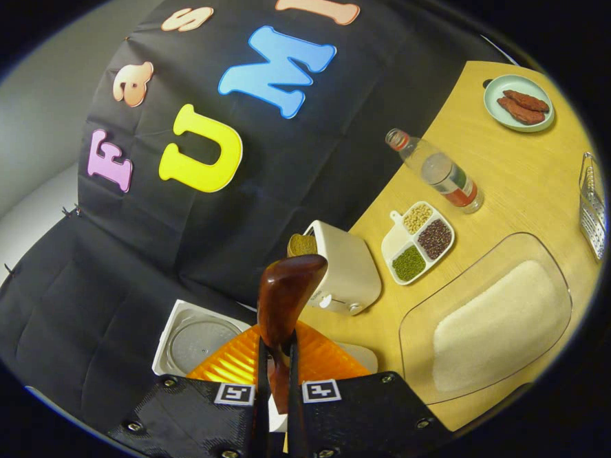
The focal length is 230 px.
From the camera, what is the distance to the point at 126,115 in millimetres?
594

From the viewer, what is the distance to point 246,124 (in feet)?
2.19

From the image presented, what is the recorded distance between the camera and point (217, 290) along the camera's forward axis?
113.5cm

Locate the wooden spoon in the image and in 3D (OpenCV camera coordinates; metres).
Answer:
(284,293), at (-0.008, 0.029, 0.085)

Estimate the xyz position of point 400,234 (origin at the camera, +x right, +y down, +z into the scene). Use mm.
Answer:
(237, 15, 514)

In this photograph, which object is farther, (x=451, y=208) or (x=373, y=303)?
(x=373, y=303)

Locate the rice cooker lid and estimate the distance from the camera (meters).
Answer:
(195,336), 0.491 meters

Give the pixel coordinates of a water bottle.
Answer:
[440,175]

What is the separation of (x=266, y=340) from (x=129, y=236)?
4.298ft

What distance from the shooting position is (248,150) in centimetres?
72.7

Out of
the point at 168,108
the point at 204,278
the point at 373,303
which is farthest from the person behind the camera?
the point at 204,278

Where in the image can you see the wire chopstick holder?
(592, 208)

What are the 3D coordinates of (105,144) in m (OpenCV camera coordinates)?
(-0.941, -0.477, 0.656)

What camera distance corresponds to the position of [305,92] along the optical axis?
0.59 metres

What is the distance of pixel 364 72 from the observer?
1.714 ft

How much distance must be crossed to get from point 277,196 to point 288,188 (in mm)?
58

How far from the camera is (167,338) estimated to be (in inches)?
16.06

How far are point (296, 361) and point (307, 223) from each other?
0.82 meters

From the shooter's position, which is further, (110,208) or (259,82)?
(110,208)

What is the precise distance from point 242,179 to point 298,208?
250 millimetres

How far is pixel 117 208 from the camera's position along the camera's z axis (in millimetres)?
872

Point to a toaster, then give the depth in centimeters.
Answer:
(344, 274), 43.8 centimeters
